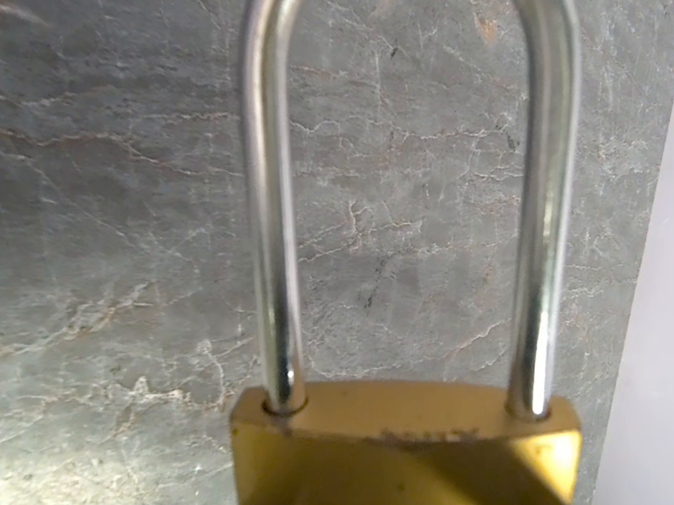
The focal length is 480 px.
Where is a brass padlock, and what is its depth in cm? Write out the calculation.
Location: (404, 483)
Edge pixels: (255, 262), (561, 262)
Apparent span = 561 - 255 = 306 px
Actual span ≈ 4.5 cm
Distance from the camera = focal length × actual span / apparent span = 480 × 4.5 / 306 = 7.1 cm
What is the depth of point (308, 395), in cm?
8.3
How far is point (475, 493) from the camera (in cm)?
7.5
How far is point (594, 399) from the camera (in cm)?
46.0
